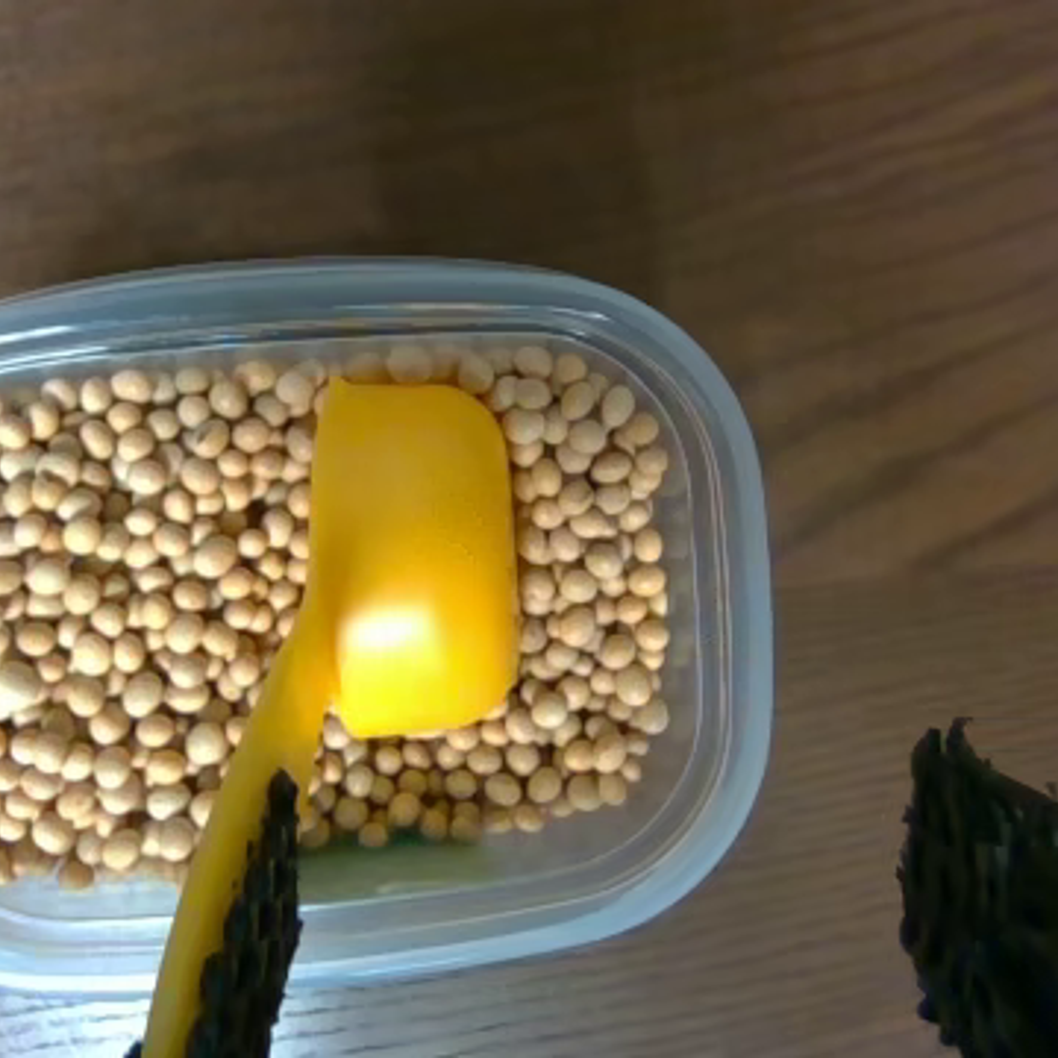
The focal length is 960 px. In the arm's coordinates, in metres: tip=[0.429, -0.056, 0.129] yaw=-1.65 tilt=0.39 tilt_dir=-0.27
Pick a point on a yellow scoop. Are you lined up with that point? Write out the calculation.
Yellow scoop: at (401, 642)
Going straight down, the gripper lands at: (375, 717)
Offset right in the picture ~ 0.004 m
Offset up in the picture ~ 0.013 m
Picture right, in the arm's axes = (cos(yaw), sin(yaw)) = (cos(-1.65), sin(-1.65)) = (-0.079, -0.997)
Picture up, in the arm's axes = (-sin(yaw), cos(yaw)) = (0.997, -0.079)
Move = offset right * picture right + offset up * picture up = 0.004 * (-0.079, -0.997) + 0.013 * (0.997, -0.079) = (0.013, -0.005) m
Goal = tip + move = (0.429, -0.056) + (0.013, -0.005) = (0.442, -0.061) m
Distance to move = sqrt(0.013**2 + (-0.005)**2) = 0.014 m
Lined up (within 0.02 m)? 0.014 < 0.02, so yes
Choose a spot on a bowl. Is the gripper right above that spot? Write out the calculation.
Bowl: at (415, 909)
Going straight down, the gripper lands at: (375, 717)
Offset right in the picture ~ 0.008 m
Offset up in the picture ~ -0.037 m
Picture right, in the arm's axes = (cos(yaw), sin(yaw)) = (cos(-1.65), sin(-1.65)) = (-0.079, -0.997)
Picture up, in the arm's axes = (-sin(yaw), cos(yaw)) = (0.997, -0.079)
Move = offset right * picture right + offset up * picture up = 0.008 * (-0.079, -0.997) + (-0.037) * (0.997, -0.079) = (-0.038, -0.005) m
Goal = tip + move = (0.429, -0.056) + (-0.038, -0.005) = (0.391, -0.061) m
Distance to move = sqrt((-0.038)**2 + (-0.005)**2) = 0.038 m
Lined up (within 0.02 m)? 0.038 >= 0.02, so no
